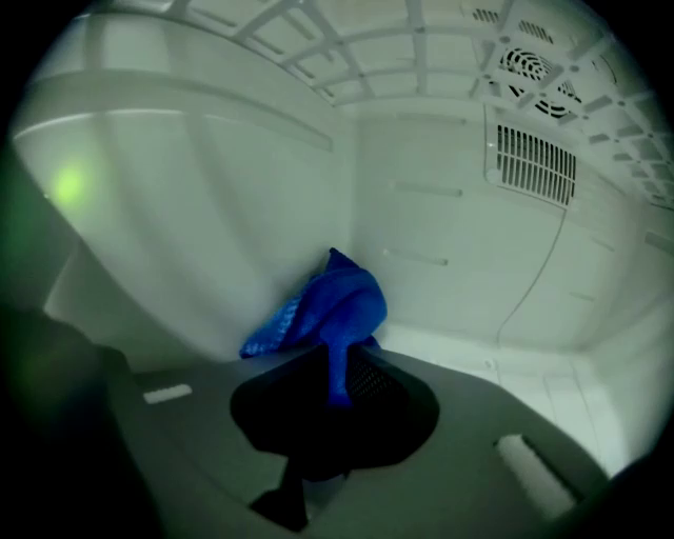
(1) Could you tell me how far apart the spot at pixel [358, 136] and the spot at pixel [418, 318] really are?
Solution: 186 mm.
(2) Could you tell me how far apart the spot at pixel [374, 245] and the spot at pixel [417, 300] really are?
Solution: 70 mm.
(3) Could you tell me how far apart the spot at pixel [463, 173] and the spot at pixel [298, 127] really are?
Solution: 124 mm.
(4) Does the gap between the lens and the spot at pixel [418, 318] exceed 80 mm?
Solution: Yes.
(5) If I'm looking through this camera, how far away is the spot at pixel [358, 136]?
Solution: 117 mm.
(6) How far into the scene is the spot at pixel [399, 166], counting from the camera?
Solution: 115 mm.
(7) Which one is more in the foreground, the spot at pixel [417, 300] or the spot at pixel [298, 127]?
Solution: The spot at pixel [298, 127].
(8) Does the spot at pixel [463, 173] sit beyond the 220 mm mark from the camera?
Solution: No.
